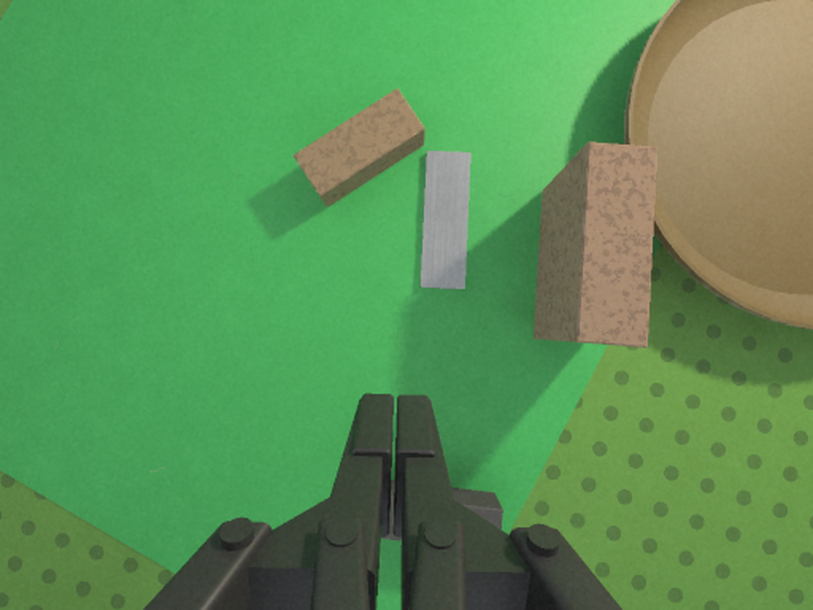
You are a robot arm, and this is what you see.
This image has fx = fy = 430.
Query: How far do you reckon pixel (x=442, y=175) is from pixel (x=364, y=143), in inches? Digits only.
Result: 2.0
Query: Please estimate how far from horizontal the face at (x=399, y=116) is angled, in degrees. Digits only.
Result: 0
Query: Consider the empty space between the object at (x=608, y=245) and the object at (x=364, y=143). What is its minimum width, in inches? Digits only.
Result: 3.1
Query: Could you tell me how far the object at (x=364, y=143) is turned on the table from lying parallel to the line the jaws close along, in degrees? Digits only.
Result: 35
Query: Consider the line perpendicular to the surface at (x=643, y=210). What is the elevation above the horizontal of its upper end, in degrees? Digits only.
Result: 90
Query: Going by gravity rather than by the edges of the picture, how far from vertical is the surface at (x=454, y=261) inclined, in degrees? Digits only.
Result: 90
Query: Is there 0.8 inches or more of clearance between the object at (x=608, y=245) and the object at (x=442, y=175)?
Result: yep
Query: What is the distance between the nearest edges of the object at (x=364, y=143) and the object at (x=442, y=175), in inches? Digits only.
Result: 0.2
